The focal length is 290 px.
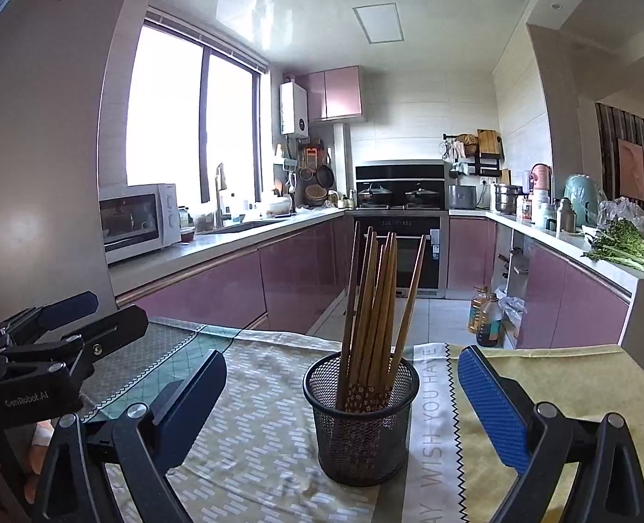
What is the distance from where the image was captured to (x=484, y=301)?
164.7 centimetres

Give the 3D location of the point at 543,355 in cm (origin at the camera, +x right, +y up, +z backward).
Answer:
(32.6, -13.8, -31.2)

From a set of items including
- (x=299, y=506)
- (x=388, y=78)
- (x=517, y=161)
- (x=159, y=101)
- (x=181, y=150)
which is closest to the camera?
(x=299, y=506)

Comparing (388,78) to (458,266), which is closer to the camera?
(458,266)

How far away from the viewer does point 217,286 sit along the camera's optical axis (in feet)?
3.303

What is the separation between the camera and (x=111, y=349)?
10.9cm

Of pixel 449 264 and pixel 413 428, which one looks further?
pixel 449 264

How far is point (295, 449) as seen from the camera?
0.782ft

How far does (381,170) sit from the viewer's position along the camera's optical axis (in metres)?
2.721

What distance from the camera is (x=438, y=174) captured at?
2.551 metres

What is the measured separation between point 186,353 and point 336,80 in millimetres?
2898

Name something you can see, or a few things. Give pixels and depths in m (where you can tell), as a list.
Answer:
- desk [255,485]: 0.193 m
- chopsticks [376,313]: 0.244 m
- mesh holder [362,434]

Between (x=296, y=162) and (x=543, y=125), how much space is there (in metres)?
2.162

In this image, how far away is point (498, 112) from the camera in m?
2.229

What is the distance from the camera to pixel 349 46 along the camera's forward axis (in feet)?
6.500

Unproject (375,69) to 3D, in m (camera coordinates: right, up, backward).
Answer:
(0.518, 2.007, -2.442)

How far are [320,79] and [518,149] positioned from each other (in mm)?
2039

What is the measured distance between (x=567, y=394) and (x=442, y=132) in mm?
2894
